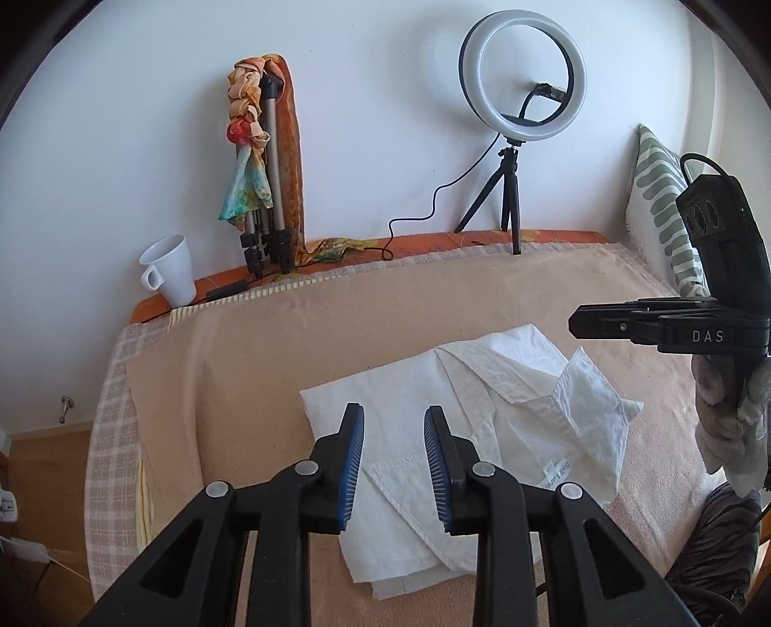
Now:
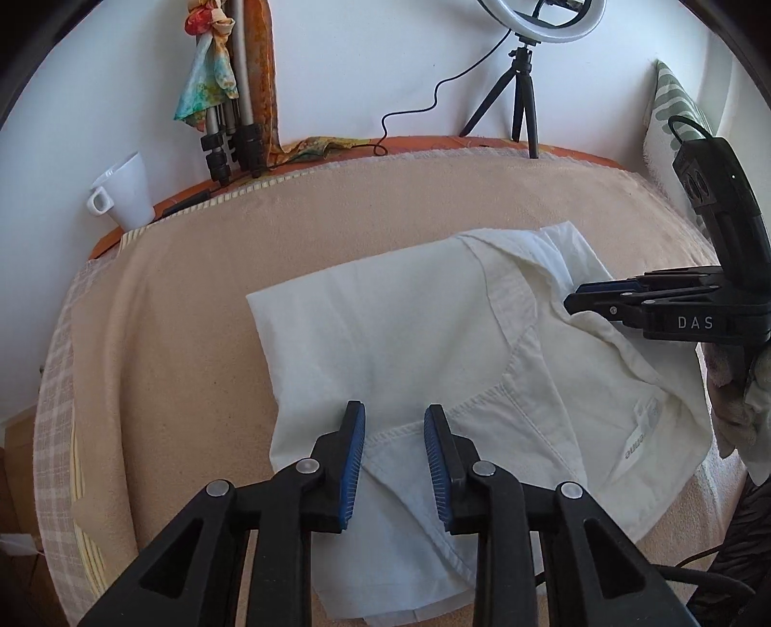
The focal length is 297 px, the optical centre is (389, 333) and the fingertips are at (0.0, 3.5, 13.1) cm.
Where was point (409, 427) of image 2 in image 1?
[407, 459]
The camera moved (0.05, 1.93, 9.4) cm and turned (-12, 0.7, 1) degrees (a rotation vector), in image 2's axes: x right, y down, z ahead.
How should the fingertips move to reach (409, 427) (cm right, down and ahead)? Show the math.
Same point in image 1: (407, 459)
Lens distortion: too large to triangulate
Depth ≈ 13.3 cm
Right of the camera ≈ 0.9 cm
Down from the camera ≈ 4.4 cm
Offset = (right, down, depth) − fingertips = (0.9, 4.4, 13.3) − (0.0, 3.5, 13.1) = (0.9, 0.9, 0.2) cm
Between the fingers? yes
